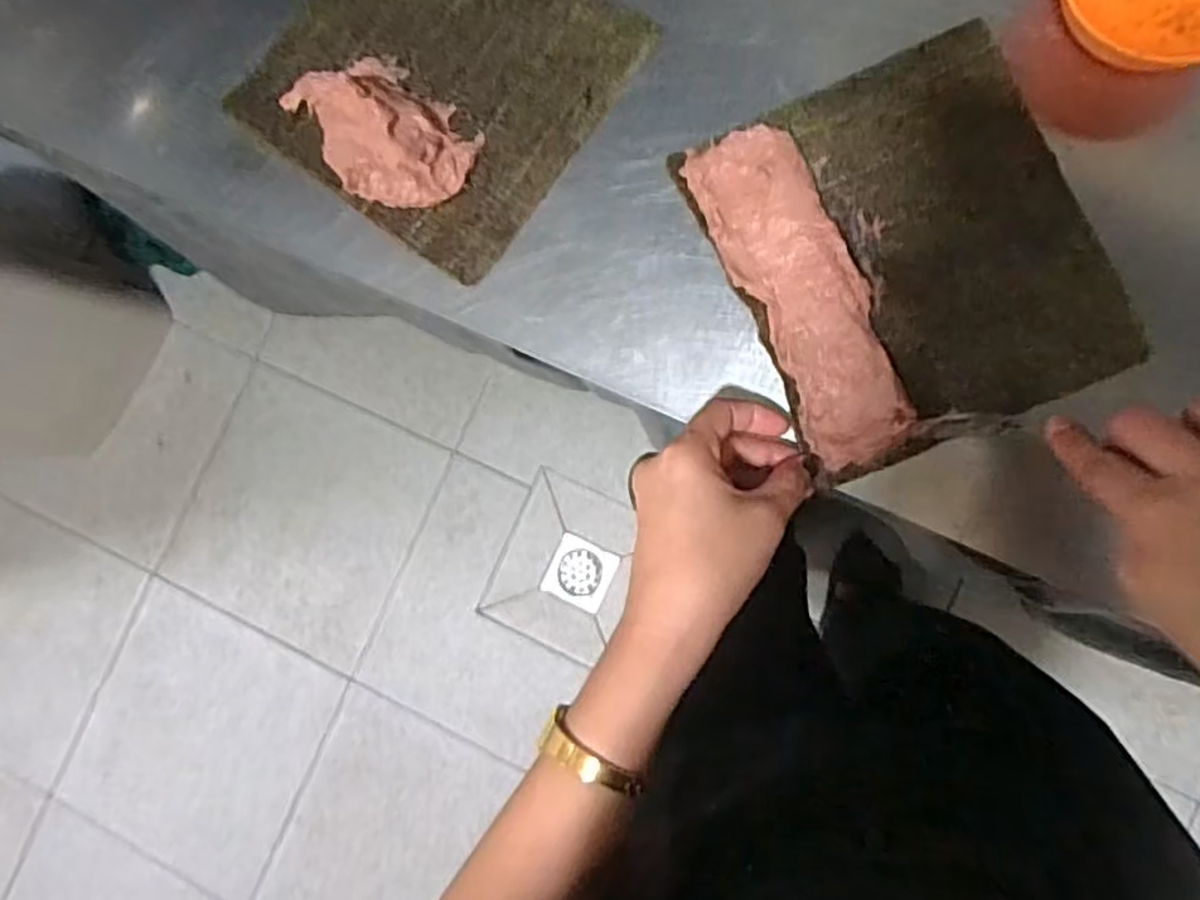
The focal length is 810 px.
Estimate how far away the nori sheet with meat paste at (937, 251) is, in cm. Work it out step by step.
Endpoints: (831, 84), (997, 432)
Real size ~ 20.3 cm
Apparent size = sqrt((997 - 831)**2 + (432 - 84)**2) = 386 px
Distance from the camera = focal length * real size / apparent size = 810 * 20.3 / 386 = 42.6 cm
